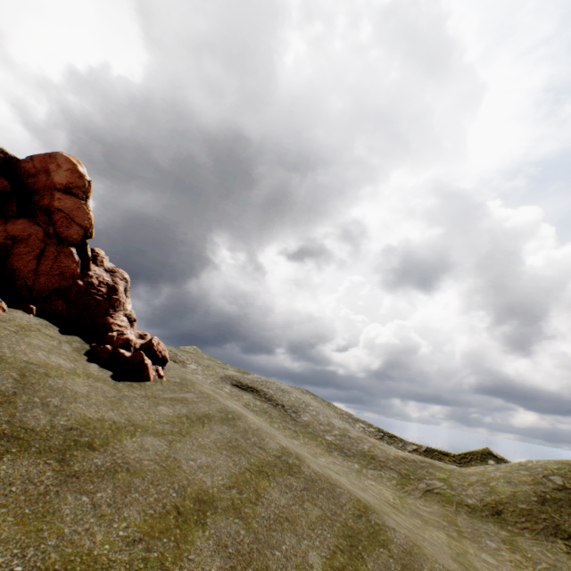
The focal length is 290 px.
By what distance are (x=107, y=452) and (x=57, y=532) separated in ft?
7.01

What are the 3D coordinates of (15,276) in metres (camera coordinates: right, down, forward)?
(-11.74, -0.41, 12.41)

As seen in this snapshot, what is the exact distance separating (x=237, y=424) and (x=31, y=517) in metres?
7.46

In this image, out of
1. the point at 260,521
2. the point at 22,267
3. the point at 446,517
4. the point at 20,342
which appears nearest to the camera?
the point at 260,521

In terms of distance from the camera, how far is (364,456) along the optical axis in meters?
24.9

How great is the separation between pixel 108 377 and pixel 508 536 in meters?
23.9

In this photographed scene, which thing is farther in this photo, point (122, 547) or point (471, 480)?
point (471, 480)

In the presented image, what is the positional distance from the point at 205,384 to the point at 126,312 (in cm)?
621

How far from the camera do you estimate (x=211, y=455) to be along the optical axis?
355 inches

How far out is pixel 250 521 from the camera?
7.12 meters

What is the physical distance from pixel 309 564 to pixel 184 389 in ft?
27.5

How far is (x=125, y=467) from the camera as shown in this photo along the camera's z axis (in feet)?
22.5

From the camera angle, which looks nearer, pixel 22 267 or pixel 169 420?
pixel 169 420

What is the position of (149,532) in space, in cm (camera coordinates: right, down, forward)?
(-272, 493, 571)

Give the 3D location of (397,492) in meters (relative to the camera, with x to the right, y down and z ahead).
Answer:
(7.92, 14.67, 20.19)

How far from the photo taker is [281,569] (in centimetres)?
621

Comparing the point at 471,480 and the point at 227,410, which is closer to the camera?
the point at 227,410

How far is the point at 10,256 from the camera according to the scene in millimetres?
12266

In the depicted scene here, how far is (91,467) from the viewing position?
21.0 ft

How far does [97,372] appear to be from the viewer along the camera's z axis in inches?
435

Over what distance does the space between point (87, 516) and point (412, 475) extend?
993 inches

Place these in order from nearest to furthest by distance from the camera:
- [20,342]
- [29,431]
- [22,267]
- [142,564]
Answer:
[142,564]
[29,431]
[20,342]
[22,267]

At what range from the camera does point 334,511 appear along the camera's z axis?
875 cm
